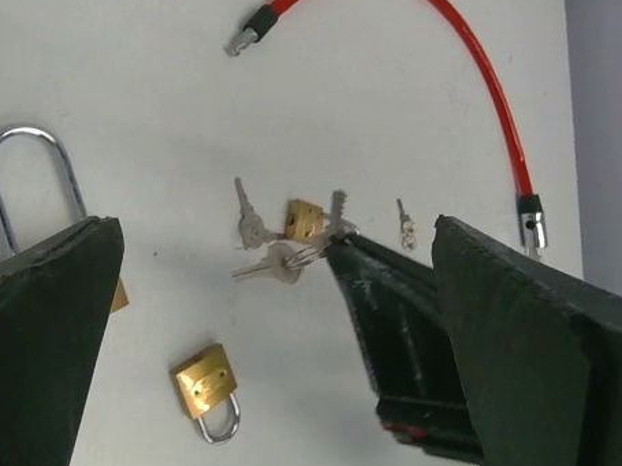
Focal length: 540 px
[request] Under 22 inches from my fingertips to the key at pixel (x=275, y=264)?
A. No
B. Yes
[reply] B.
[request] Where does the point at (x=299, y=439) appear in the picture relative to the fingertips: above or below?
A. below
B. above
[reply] A.
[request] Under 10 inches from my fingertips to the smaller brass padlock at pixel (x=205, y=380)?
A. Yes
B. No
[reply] A.
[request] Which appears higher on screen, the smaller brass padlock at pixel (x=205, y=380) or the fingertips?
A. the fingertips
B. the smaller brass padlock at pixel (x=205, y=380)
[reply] A.
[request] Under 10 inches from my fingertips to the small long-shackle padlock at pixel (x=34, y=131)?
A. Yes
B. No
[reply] A.
